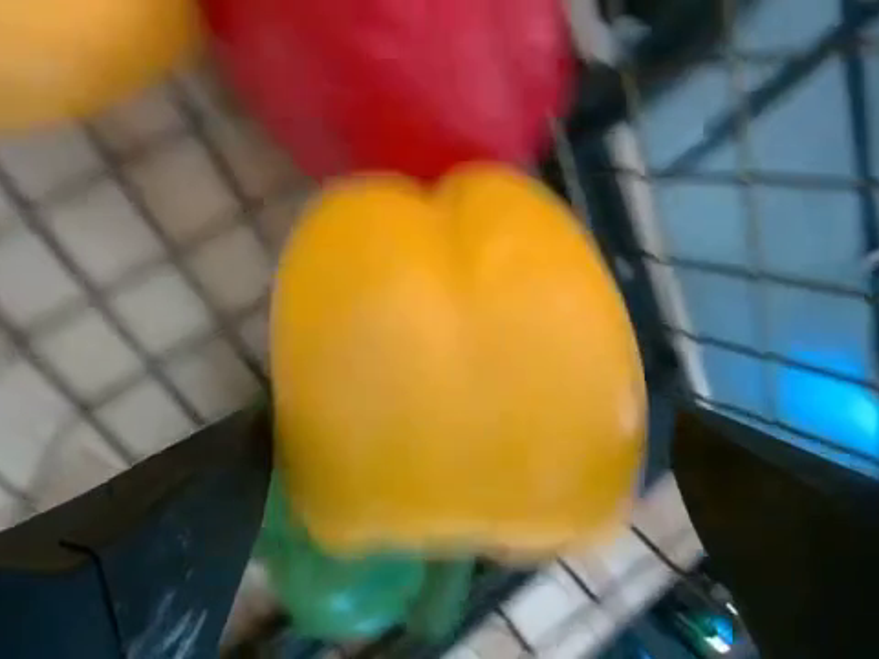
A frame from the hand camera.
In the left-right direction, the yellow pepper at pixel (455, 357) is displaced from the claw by 0.005m left.
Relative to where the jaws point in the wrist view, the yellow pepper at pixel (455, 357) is 0.019m up.
